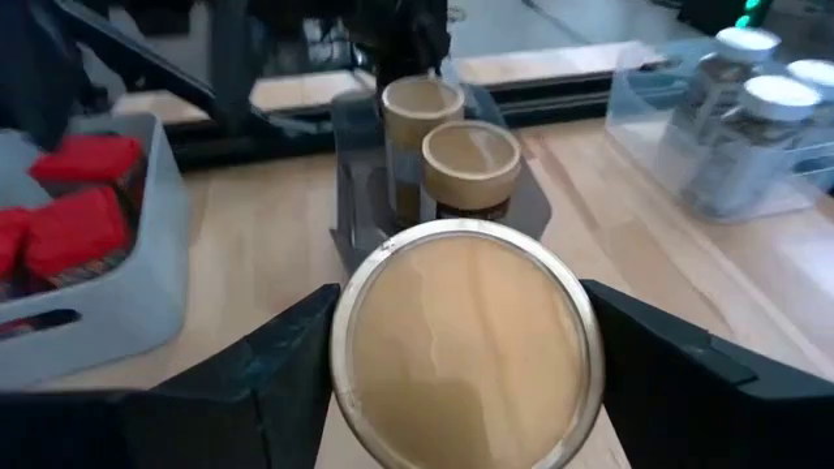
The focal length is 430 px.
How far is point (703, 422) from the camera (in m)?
0.064
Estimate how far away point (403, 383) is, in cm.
8.6
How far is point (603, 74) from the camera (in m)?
0.528
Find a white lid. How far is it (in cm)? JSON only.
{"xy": [777, 98], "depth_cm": 31.2}
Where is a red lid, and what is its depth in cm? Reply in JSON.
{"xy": [76, 227], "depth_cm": 25.9}
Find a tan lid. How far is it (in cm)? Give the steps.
Position in the image: (467, 352)
Endpoints: (331, 343), (600, 343)
Size in the image = 600 - 331 = 269 px
True size ≈ 5.7 cm
Depth = focal length · true size / size in the image = 430 · 5.7 / 269 = 9.1 cm
